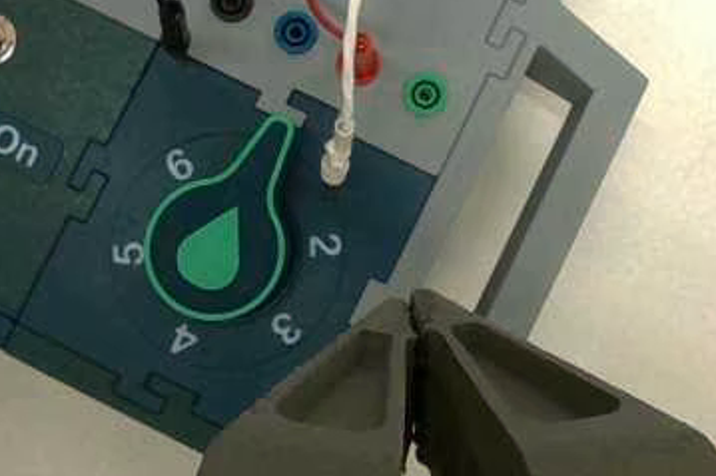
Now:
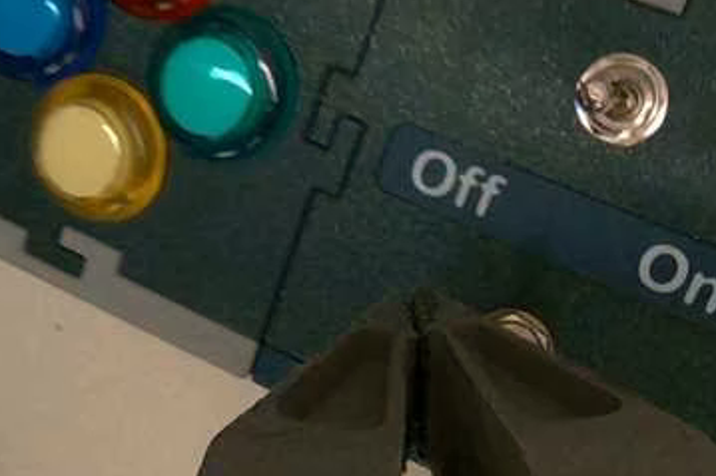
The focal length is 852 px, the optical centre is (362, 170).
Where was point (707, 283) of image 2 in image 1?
[28, 149]
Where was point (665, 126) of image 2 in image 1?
[12, 56]
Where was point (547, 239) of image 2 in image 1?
out of view
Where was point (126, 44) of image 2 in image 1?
out of view
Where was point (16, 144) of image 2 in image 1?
out of view
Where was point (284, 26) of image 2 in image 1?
out of view
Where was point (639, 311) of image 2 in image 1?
out of view
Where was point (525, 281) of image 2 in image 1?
out of view
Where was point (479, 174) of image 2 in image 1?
out of view
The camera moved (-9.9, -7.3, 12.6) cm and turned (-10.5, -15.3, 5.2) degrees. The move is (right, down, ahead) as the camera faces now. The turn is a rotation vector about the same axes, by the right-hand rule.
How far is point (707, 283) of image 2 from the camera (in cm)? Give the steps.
Match in image 1: (28, 149)
Lens distortion: small
Without the rotation = (28, 149) rotated by (10.5, 15.3, -5.2) degrees = (260, 15)
Shift in x = 260 - 707 = -447 px
Pixels from centre = 260 - 362 = -102 px
Depth = (focal length × move right - pixels from centre × move ahead) / shift = (852 × (-9.9) - (-102) × 12.6) / (-447) = (-8434.8 - (-1285.2)) / (-447) = -7149.6 / (-447) = 16.0 cm
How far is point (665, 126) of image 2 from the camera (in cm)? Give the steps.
Match in image 1: (12, 56)
Lens distortion: small
Without the rotation = (12, 56) rotated by (10.5, 15.3, -5.2) degrees = (234, -73)
Shift in x = 234 - 665 = -431 px
Pixels from centre = 234 - 362 = -128 px
Depth = (focal length × move right - pixels from centre × move ahead) / shift = (852 × (-9.9) - (-128) × 12.6) / (-431) = (-8434.8 - (-1612.8)) / (-431) = -6822 / (-431) = 15.8 cm
